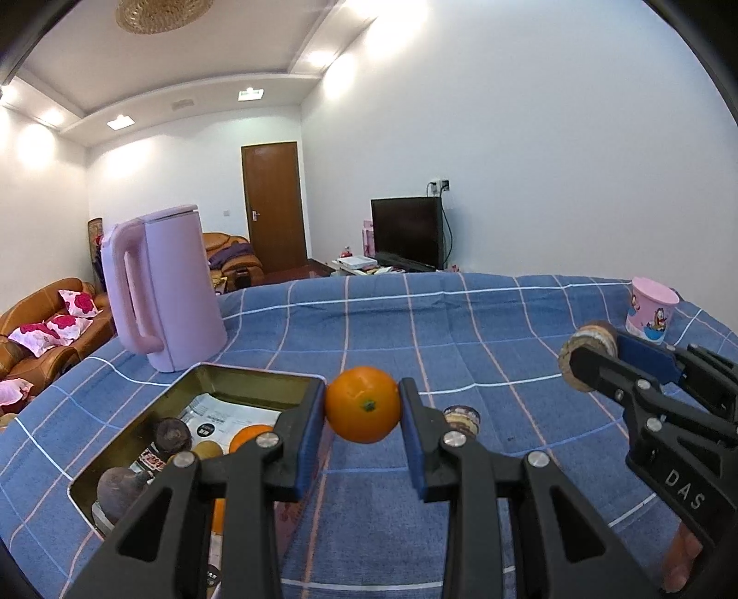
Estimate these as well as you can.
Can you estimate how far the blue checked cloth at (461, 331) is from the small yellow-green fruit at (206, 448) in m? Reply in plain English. Between the small yellow-green fruit at (206, 448) and the blue checked cloth at (461, 331), the distance is 0.328 metres.
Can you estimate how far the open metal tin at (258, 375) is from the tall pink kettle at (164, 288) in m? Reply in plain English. Between the tall pink kettle at (164, 288) and the open metal tin at (258, 375), the distance is 0.185 metres.
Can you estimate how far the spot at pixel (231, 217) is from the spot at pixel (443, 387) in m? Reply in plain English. Between the spot at pixel (443, 387) and the spot at pixel (231, 217), the distance is 4.221 metres.
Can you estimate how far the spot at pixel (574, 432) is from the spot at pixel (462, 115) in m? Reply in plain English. Between the spot at pixel (462, 115) and the spot at pixel (574, 432), the distance is 1.679 metres.
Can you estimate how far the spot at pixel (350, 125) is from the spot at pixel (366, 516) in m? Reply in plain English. Between the spot at pixel (366, 516) and the spot at pixel (350, 125), the distance is 3.021 metres.
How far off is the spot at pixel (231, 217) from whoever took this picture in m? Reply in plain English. The spot at pixel (231, 217) has a depth from the camera of 3.669 metres.
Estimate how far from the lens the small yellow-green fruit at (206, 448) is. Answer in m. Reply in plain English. From the lens, the small yellow-green fruit at (206, 448) is about 0.175 metres away.
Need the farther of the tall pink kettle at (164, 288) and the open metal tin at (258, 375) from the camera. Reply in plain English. From the camera's viewpoint, the farther of the tall pink kettle at (164, 288) and the open metal tin at (258, 375) is the tall pink kettle.
